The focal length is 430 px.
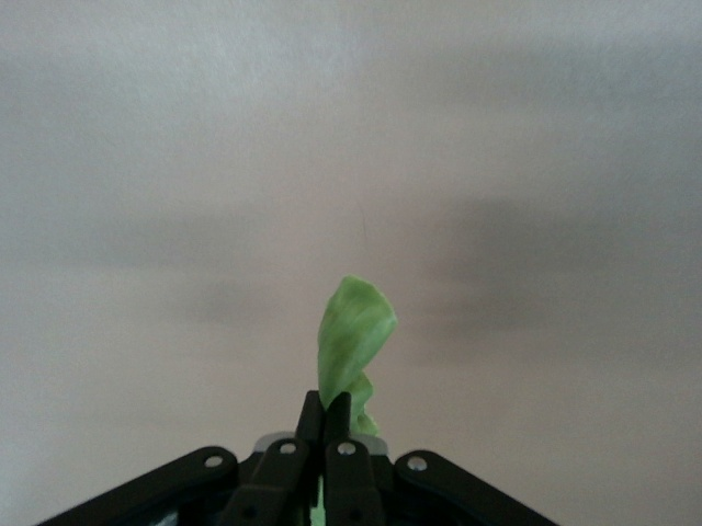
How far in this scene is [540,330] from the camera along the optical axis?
345 mm

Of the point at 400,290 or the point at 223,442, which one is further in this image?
the point at 223,442

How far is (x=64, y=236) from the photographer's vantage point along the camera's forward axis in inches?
13.13

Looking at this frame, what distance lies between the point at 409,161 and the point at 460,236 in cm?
6.7

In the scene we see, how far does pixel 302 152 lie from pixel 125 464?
14.96 inches

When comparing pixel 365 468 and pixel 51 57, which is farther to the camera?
pixel 51 57

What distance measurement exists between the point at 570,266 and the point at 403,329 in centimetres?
13.8

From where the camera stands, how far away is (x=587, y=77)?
0.868ft

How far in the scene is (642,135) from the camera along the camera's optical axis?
0.910 ft

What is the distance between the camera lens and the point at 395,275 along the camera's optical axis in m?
0.331

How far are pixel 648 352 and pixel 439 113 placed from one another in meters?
0.263

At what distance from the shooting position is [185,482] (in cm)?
10.1

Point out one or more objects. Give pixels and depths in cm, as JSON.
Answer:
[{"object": "lettuce", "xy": [353, 341], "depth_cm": 15.2}, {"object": "plain brown table", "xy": [351, 132], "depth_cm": 28.7}]

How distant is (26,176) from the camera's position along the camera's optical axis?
31.5cm

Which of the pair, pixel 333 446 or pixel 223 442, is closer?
pixel 333 446

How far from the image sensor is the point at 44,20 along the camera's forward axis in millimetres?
269

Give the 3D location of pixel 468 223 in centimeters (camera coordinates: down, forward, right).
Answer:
(-3.3, 31.0, 8.3)

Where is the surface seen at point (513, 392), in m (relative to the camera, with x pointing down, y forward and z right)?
(0.110, 0.372, 0.140)
